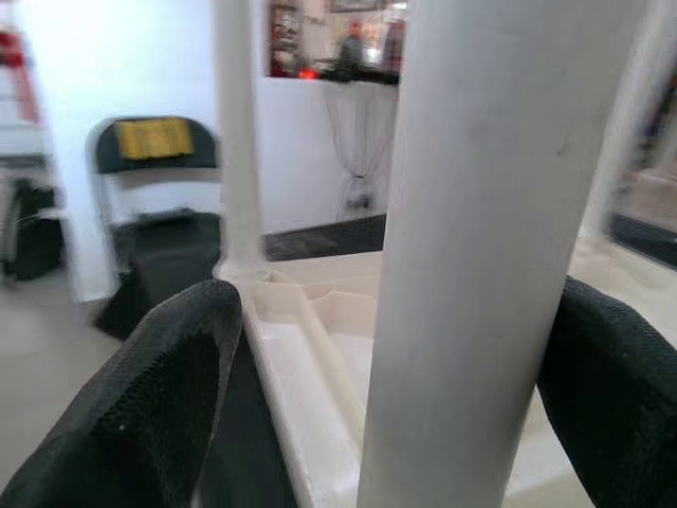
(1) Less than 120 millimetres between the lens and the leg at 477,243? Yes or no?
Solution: Yes.
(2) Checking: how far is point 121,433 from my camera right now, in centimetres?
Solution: 5.8 centimetres.
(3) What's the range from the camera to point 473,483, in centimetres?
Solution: 8.0 centimetres.
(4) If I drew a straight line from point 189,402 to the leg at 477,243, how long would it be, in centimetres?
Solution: 5.3 centimetres.
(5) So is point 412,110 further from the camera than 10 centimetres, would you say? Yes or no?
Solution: No.
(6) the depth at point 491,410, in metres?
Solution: 0.075 metres.
